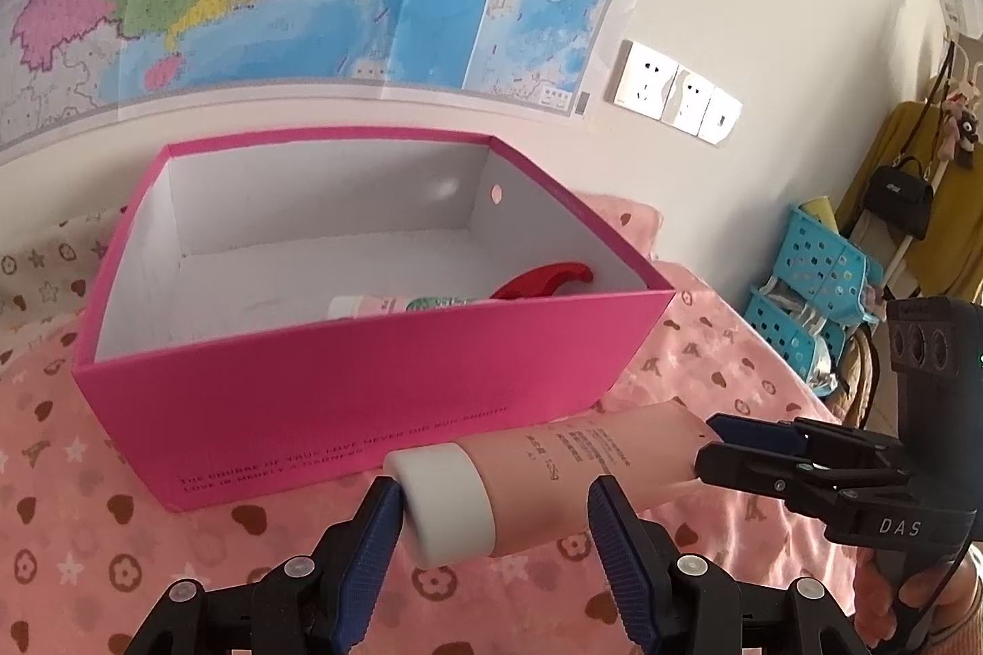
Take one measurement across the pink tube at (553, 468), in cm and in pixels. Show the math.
Physical size ≈ 3.9 cm
Endpoints: (545, 425), (566, 537)
Size in pixels = √((566 - 545)² + (537 - 425)²) = 114 px
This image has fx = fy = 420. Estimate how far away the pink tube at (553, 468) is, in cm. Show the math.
Distance = focal length × physical size / size in pixels = 420 × 3.9 / 114 = 14.4 cm
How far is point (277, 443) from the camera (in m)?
0.16
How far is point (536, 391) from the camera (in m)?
0.23
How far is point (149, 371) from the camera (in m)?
0.10
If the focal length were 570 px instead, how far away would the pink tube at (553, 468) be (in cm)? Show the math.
Distance = focal length × physical size / size in pixels = 570 × 3.9 / 114 = 19.5 cm
